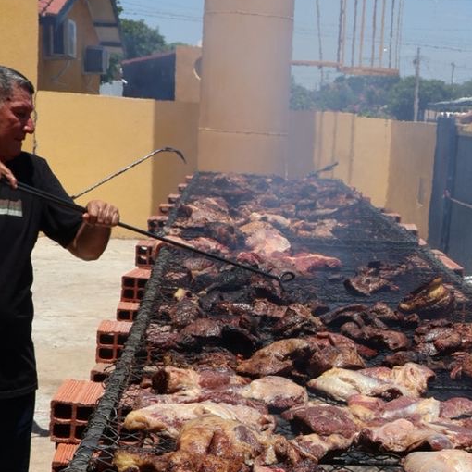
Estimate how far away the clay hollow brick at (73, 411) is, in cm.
443.0
